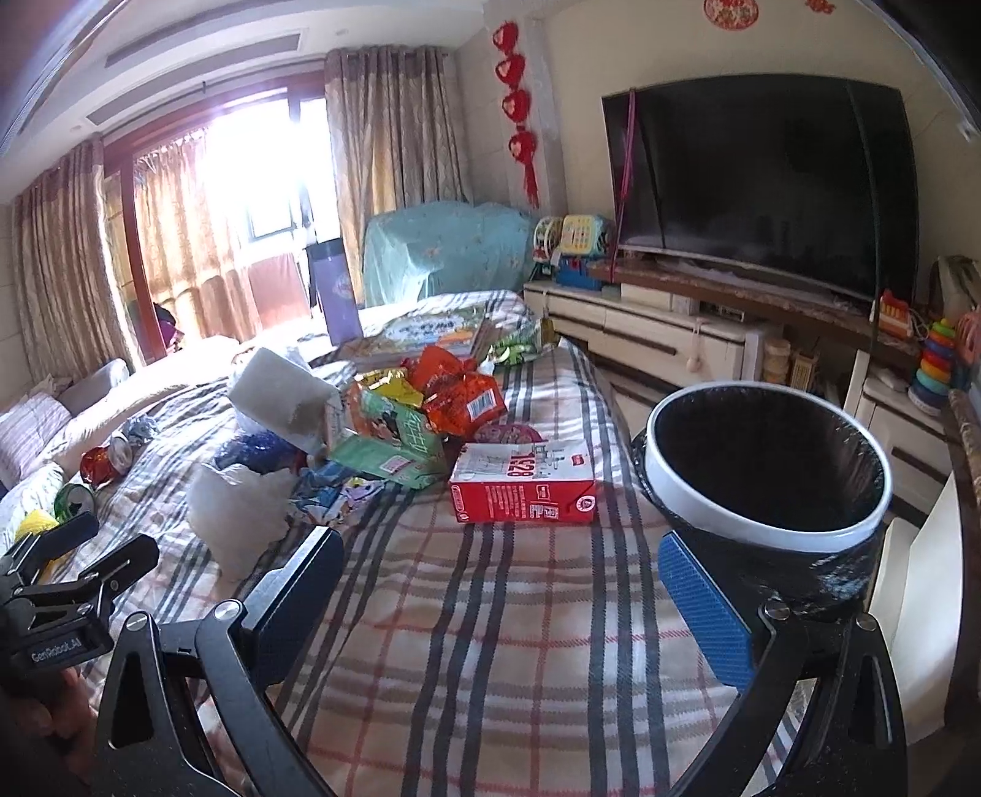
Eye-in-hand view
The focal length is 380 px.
### Looking at the red carton, how wide is it (cm)?
~5.0cm

### From end to end, how long is the red carton (cm)?
~8.3cm

### Does the red carton or the TV sit farther from the camera?
the TV

### I want to know how far the low cabinet is from the camera. (Unit: cm)
~119.6cm

